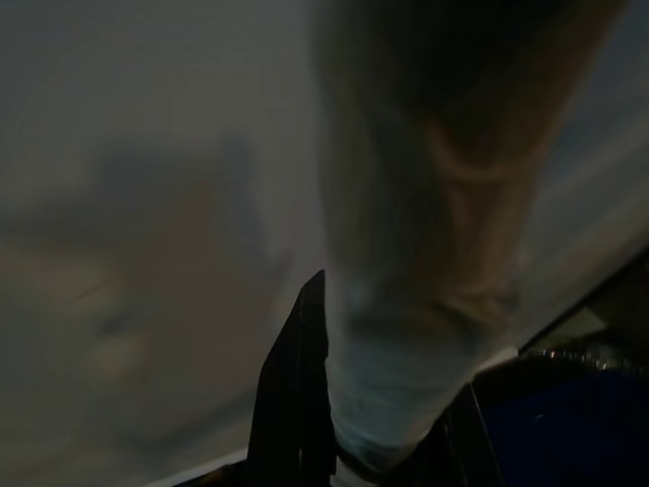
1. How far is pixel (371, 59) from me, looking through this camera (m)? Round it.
0.06 meters.
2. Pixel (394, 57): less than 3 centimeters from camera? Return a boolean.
False
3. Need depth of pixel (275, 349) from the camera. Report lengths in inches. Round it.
3 inches.
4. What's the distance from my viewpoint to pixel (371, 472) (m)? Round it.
0.07 meters.
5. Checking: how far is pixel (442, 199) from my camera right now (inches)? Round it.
2 inches.
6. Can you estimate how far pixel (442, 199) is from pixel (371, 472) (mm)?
45 millimeters.
